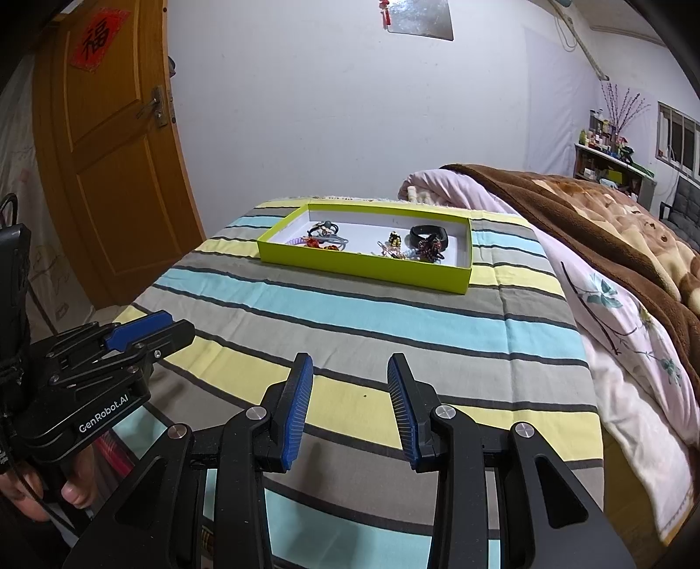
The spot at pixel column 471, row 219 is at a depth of 0.443 m.
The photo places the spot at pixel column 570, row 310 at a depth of 0.242 m.
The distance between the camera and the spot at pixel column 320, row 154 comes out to 1.251 m.
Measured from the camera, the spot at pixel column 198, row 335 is 0.266 m away.
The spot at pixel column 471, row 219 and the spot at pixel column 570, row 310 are 0.258 m apart.
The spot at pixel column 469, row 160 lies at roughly 1.394 m from the camera.
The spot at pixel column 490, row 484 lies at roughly 0.127 m from the camera.
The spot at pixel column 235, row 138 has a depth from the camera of 1.100 m.
